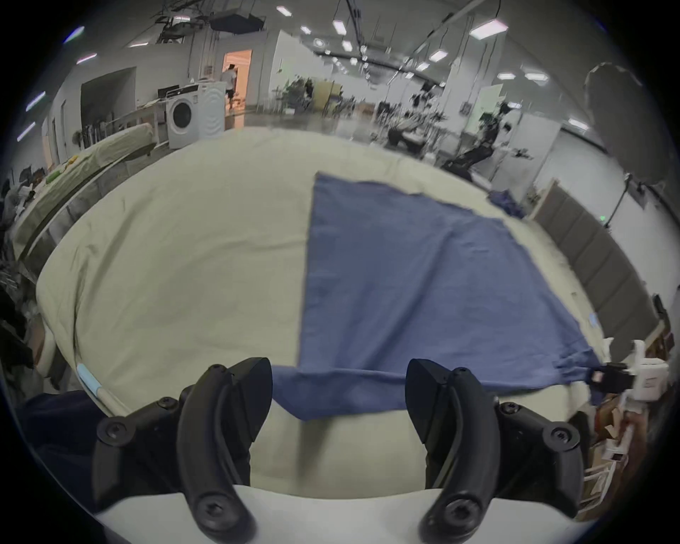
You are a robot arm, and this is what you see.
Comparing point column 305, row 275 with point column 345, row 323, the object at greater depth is point column 305, row 275.
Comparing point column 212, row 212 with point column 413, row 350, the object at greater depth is point column 212, row 212.
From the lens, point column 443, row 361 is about 0.185 m away.
